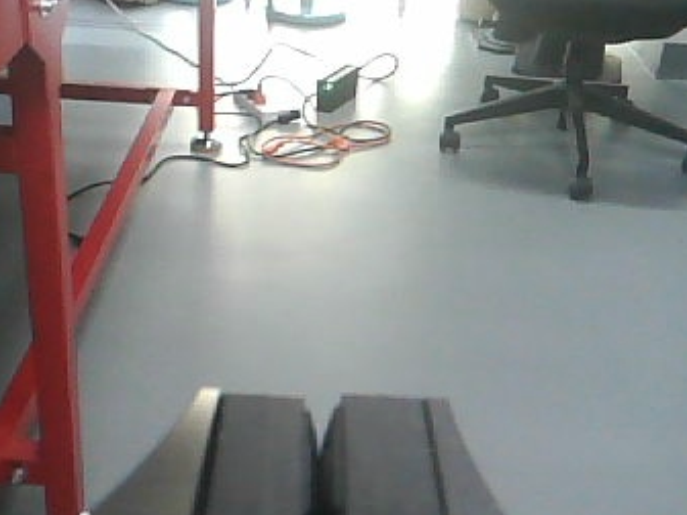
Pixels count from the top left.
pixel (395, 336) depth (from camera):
184 cm
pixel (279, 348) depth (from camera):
177 cm
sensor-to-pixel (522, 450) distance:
156 cm
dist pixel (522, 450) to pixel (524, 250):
71 cm
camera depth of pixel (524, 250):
220 cm
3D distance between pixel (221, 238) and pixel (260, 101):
93 cm
